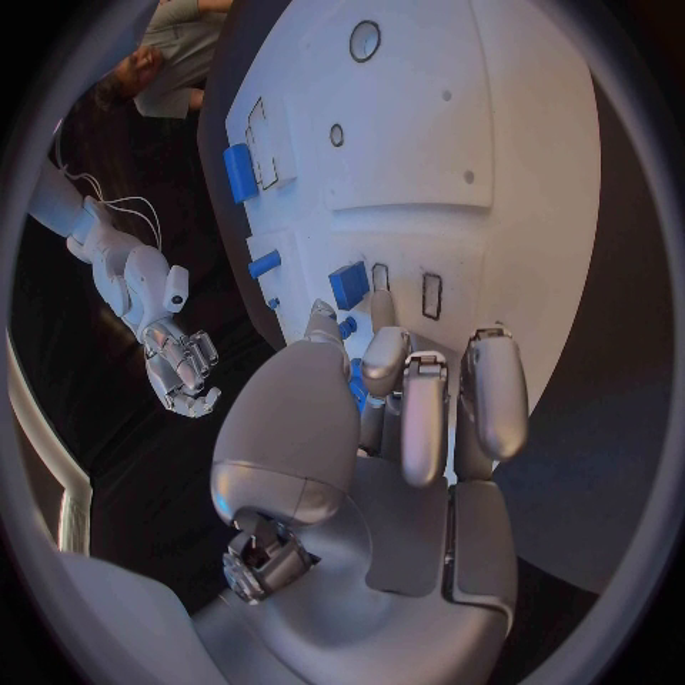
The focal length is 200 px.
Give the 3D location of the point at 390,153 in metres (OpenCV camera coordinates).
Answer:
(0.024, -0.082, 0.084)

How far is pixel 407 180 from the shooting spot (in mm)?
86

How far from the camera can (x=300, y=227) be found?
171 mm

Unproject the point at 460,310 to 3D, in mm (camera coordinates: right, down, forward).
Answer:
(65, -15, 99)

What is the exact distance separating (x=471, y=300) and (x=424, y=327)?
3.5cm

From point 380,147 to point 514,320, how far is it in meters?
0.105

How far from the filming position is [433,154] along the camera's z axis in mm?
71

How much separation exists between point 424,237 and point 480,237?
0.031 m

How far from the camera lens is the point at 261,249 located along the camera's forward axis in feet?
0.769

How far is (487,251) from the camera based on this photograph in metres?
0.078

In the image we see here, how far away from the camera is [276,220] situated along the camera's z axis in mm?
195

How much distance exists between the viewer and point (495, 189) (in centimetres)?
6.2

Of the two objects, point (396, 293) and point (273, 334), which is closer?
point (396, 293)

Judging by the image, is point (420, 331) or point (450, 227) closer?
point (450, 227)

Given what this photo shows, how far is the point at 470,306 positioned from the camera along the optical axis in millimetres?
94

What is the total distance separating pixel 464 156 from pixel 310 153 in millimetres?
113

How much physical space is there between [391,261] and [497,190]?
2.77 inches

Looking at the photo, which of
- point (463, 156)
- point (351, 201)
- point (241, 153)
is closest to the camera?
point (463, 156)

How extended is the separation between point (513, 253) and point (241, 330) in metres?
1.286

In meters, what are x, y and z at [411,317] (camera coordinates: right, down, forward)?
(0.044, -0.014, 0.124)

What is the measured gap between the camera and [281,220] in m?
0.188

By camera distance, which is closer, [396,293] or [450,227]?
[450,227]

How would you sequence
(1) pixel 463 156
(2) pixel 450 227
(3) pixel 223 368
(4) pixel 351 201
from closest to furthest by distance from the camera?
1. (1) pixel 463 156
2. (2) pixel 450 227
3. (4) pixel 351 201
4. (3) pixel 223 368
